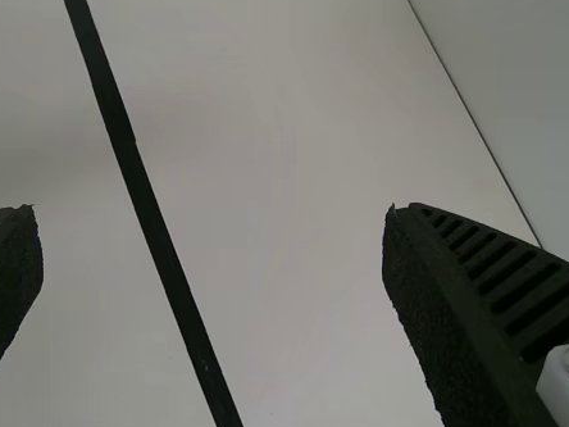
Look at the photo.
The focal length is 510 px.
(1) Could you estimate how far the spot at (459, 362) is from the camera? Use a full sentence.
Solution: The estimated depth of the spot at (459, 362) from the camera is 8.0 centimeters.
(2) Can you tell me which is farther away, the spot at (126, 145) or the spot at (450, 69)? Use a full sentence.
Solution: Of the spot at (126, 145) and the spot at (450, 69), the one sitting further away is the spot at (450, 69).
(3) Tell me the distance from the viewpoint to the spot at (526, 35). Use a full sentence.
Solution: The range from the camera to the spot at (526, 35) is 40.6 centimeters.
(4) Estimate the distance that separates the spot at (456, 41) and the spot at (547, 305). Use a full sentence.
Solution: The segment joining the spot at (456, 41) and the spot at (547, 305) has a length of 44.4 centimeters.
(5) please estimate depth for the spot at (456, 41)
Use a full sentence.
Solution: The camera's distance to the spot at (456, 41) comes out to 47.2 centimeters.
